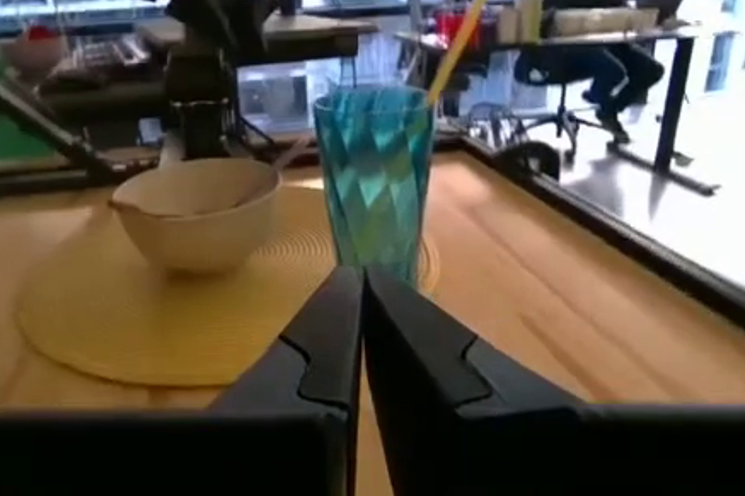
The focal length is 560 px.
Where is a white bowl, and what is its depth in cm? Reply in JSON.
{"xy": [173, 201], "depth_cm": 54.0}
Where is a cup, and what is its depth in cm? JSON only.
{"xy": [369, 244], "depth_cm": 35.6}
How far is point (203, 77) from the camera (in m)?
0.696
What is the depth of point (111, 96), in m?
0.984
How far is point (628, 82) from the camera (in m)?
2.909
